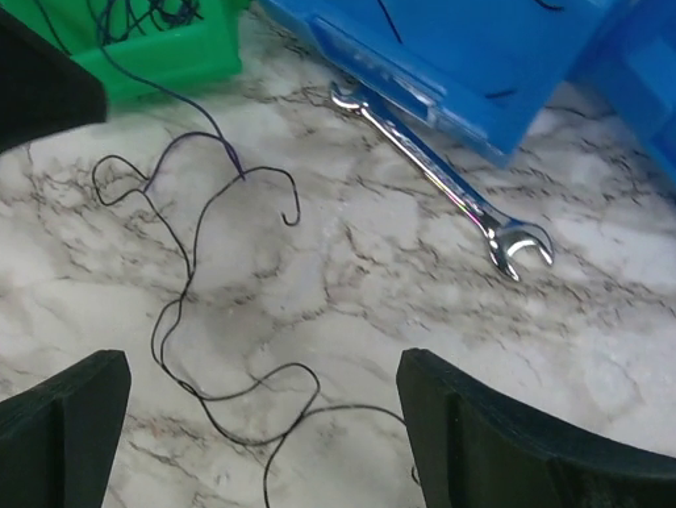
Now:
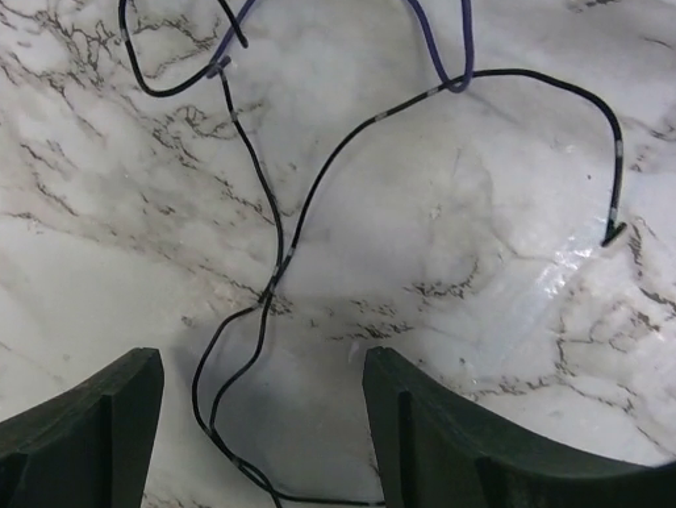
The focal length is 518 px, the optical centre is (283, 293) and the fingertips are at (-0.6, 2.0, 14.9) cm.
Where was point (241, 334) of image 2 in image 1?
[174, 314]
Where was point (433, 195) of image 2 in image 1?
[253, 229]
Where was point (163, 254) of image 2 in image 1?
[134, 283]
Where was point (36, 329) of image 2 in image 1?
[73, 336]
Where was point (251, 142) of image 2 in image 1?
[167, 221]
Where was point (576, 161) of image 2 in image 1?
[315, 201]
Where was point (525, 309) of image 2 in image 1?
[307, 275]
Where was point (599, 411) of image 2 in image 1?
[351, 319]
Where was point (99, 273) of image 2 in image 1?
[103, 299]
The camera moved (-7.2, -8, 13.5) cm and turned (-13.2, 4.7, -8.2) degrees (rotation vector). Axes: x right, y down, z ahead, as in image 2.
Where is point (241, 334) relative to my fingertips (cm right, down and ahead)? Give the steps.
In image 1: (174, 314)
Lens distortion: small
Corrected for the turn = (174, 314) rotated by (13.2, -4.7, 8.2) degrees = (133, 173)
Shift in y = 173 - 334 = -161 px
Pixels from centre = 173 - 293 = -120 px
Depth = (focal length * move down - pixels from centre * move ahead) / shift = (518 * (-8) - (-120) * 13.5) / (-161) = (-4144 - (-1620)) / (-161) = -2524 / (-161) = 15.7 cm
Right of the camera = (x - centre x) * depth / focal length = (241 - 283) * 15.7 / 518 = -1.3 cm
Down from the camera = (y - centre y) * depth / focal length = (334 - 293) * 15.7 / 518 = 1.2 cm
Offset = (right, down, depth) - fingertips = (-1.3, 1.2, 15.7) - (-0.6, 2.0, 14.9) = (-0.7, -0.8, 0.8) cm
Between the fingers? maybe
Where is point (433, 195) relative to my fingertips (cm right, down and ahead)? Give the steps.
In image 1: (253, 229)
Lens distortion: small
Corrected for the turn = (253, 229) rotated by (13.2, -4.7, 8.2) degrees = (226, 94)
Shift in x = 226 - 433 = -207 px
Pixels from centre = 226 - 283 = -57 px
Depth = (focal length * move right - pixels from centre * move ahead) / shift = (518 * (-7.2) - (-57) * 13.5) / (-207) = (-3729.6 - (-769.5)) / (-207) = -2960.1 / (-207) = 14.3 cm
Right of the camera = (x - centre x) * depth / focal length = (433 - 283) * 14.3 / 518 = 4.1 cm
Down from the camera = (y - centre y) * depth / focal length = (195 - 293) * 14.3 / 518 = -2.7 cm
Offset = (right, down, depth) - fingertips = (4.1, -2.7, 14.3) - (-0.6, 2.0, 14.9) = (4.7, -4.7, -0.6) cm
Between the fingers? no
